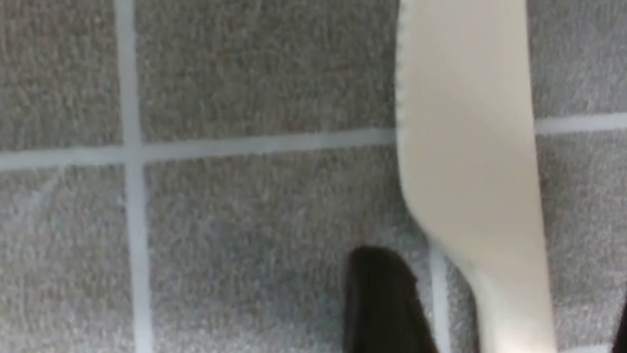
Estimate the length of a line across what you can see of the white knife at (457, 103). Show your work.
True size ≈ 2.1 cm
Edge pixels: (395, 108), (531, 99)
Size in the image = √((531 − 395)² + (108 − 99)²) = 136 px
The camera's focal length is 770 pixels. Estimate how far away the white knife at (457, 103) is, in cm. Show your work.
Distance = focal length × true size ÷ size in the image = 770 × 2.1 ÷ 136 = 11.9 cm
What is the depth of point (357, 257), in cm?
10.8
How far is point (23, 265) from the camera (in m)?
0.113
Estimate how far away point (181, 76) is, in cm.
11.5
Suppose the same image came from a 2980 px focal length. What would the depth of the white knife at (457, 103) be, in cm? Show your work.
Distance = focal length × true size ÷ size in the image = 2980 × 2.1 ÷ 136 = 46.0 cm
